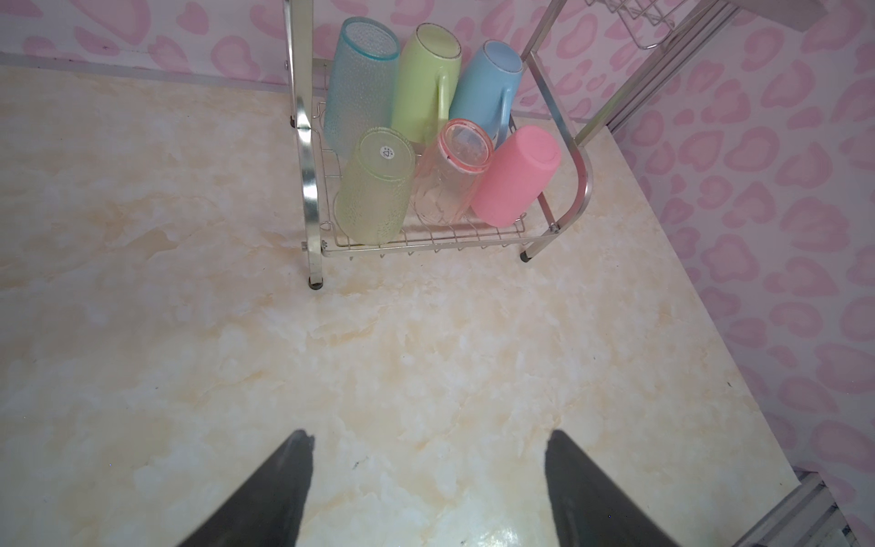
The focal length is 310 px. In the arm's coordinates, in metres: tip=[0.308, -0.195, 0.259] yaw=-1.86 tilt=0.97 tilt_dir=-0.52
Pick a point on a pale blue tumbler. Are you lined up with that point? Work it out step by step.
Pale blue tumbler: pixel (360, 101)
Going straight down, the gripper lands at: (340, 443)
Error right in the picture ~ -0.029 m (measured in the arm's xy plane; from this camera angle, the point appears right of the landing spot)
Error up in the picture ~ 0.291 m
Picture right, in the arm's axes = (cos(yaw), sin(yaw)) = (cos(-1.86), sin(-1.86)) = (-0.285, -0.958)
Picture up, in the arm's axes = (-sin(yaw), cos(yaw)) = (0.958, -0.285)
Move = error right * picture right + error up * picture up = -0.029 * (-0.285, -0.958) + 0.291 * (0.958, -0.285) = (0.287, -0.055) m
New position = tip + move = (0.308, -0.195) + (0.287, -0.055) = (0.595, -0.250) m
Distance to move = sqrt(0.287**2 + (-0.055)**2) = 0.292 m
Lined up (within 0.02 m)? 0.292 >= 0.02, so no
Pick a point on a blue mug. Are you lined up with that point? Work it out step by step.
Blue mug: pixel (490, 78)
Going straight down, the gripper lands at: (340, 443)
Error right in the picture ~ 0.117 m
Error up in the picture ~ 0.368 m
Picture right, in the arm's axes = (cos(yaw), sin(yaw)) = (cos(-1.86), sin(-1.86)) = (-0.285, -0.958)
Picture up, in the arm's axes = (-sin(yaw), cos(yaw)) = (0.958, -0.285)
Move = error right * picture right + error up * picture up = 0.117 * (-0.285, -0.958) + 0.368 * (0.958, -0.285) = (0.319, -0.217) m
New position = tip + move = (0.308, -0.195) + (0.319, -0.217) = (0.627, -0.412) m
Distance to move = sqrt(0.319**2 + (-0.217)**2) = 0.386 m
Lined up (within 0.02 m)? 0.386 >= 0.02, so no
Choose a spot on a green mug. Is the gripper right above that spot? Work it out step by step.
Green mug: pixel (429, 65)
Going straight down, the gripper lands at: (340, 443)
Error right in the picture ~ 0.039 m
Error up in the picture ~ 0.349 m
Picture right, in the arm's axes = (cos(yaw), sin(yaw)) = (cos(-1.86), sin(-1.86)) = (-0.285, -0.958)
Picture up, in the arm's axes = (-sin(yaw), cos(yaw)) = (0.958, -0.285)
Move = error right * picture right + error up * picture up = 0.039 * (-0.285, -0.958) + 0.349 * (0.958, -0.285) = (0.323, -0.137) m
New position = tip + move = (0.308, -0.195) + (0.323, -0.137) = (0.631, -0.332) m
Distance to move = sqrt(0.323**2 + (-0.137)**2) = 0.351 m
Lined up (within 0.02 m)? 0.351 >= 0.02, so no
